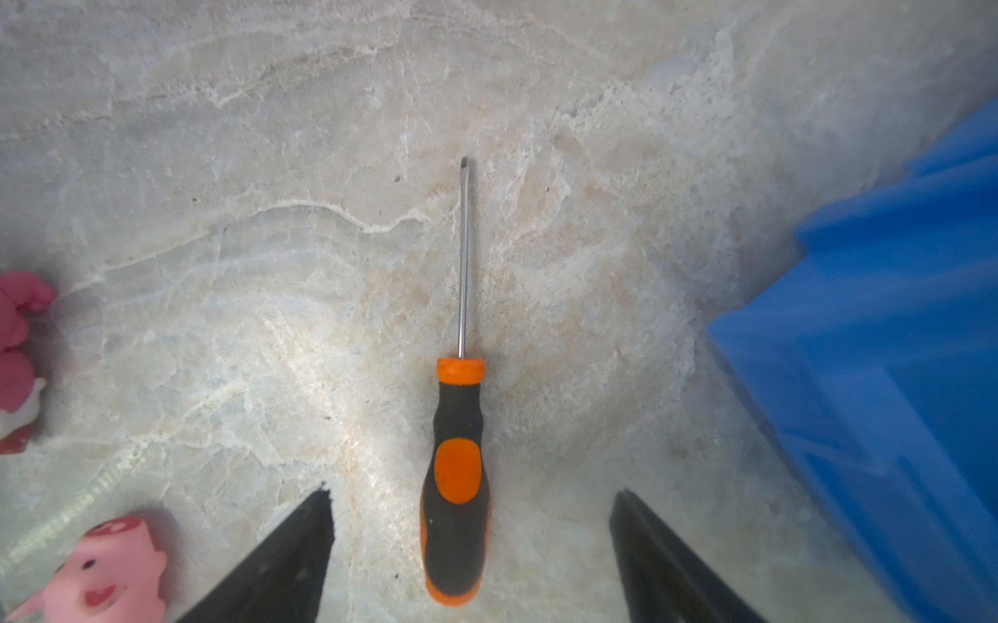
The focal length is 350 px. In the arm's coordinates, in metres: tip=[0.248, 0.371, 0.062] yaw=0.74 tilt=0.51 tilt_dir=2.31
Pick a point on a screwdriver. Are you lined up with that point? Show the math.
Screwdriver: pixel (458, 409)
Where the gripper would land: (474, 464)
Offset right in the image ≈ -0.006 m
Offset up in the image ≈ 0.017 m
Image right, in the arm's axes = (cos(yaw), sin(yaw)) = (cos(0.74), sin(0.74)) = (0.738, 0.674)
Image up, in the arm's axes = (-sin(yaw), cos(yaw)) = (-0.674, 0.738)
Move = offset right * image right + offset up * image up = -0.006 * (0.738, 0.674) + 0.017 * (-0.674, 0.738) = (-0.016, 0.009) m
Target = tip + move = (0.248, 0.371) + (-0.016, 0.009) = (0.232, 0.380) m
Length of the move = sqrt((-0.016)^2 + 0.009^2) = 0.018 m
Lined up (within 0.02 m)? 0.018 < 0.02, so yes
